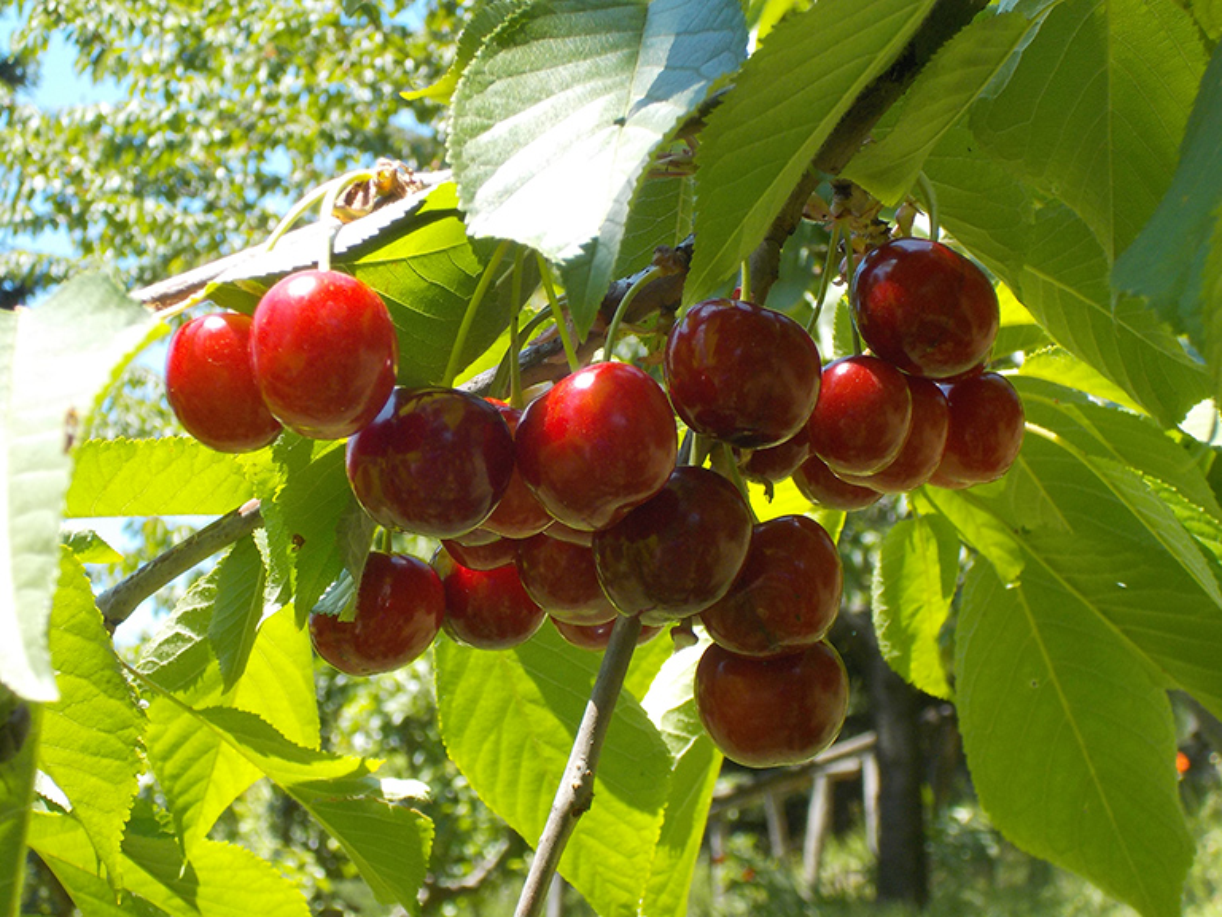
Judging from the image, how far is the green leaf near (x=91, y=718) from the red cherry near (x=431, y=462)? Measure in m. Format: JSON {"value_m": 0.070}
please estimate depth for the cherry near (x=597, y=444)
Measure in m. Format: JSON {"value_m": 0.237}
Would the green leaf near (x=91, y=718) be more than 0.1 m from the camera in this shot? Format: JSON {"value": true}
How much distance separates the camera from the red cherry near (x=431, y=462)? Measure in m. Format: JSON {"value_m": 0.241}
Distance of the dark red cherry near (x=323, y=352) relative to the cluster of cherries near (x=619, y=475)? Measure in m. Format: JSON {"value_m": 0.045}
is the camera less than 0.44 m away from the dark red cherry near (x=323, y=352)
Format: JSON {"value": true}
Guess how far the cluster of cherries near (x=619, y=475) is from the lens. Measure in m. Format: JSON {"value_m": 0.239}
